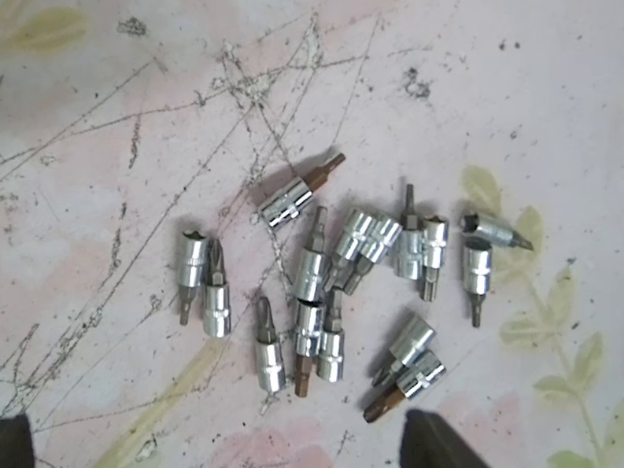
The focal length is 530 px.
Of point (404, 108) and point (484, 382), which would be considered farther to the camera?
point (484, 382)

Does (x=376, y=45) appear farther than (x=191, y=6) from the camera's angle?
Yes

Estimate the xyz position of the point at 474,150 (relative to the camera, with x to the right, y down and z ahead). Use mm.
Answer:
(64, -33, 228)

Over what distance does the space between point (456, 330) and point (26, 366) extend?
0.175 meters

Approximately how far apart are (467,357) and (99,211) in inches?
6.56

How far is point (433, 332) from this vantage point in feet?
0.762

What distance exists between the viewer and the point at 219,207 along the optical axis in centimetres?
19.9

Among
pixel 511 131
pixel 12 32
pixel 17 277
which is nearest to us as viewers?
pixel 12 32

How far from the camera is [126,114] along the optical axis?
17.8 centimetres

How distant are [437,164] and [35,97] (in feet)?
0.513

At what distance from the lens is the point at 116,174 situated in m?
0.182

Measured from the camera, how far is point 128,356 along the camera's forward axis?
203mm

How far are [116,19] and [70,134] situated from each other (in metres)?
0.041

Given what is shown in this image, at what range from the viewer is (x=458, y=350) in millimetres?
251

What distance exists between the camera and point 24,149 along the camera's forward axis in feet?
0.555

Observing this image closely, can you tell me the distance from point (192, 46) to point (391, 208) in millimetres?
100

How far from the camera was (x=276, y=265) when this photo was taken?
0.698 ft

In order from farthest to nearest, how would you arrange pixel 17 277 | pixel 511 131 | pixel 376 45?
pixel 511 131 → pixel 376 45 → pixel 17 277

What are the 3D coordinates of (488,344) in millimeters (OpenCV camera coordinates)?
(72, 42, 255)

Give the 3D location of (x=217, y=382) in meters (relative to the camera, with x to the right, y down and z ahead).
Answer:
(-0.039, 0.054, 0.218)

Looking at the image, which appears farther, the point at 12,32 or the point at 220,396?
the point at 220,396

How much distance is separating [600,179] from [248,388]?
0.170 metres

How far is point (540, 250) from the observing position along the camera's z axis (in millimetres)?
251
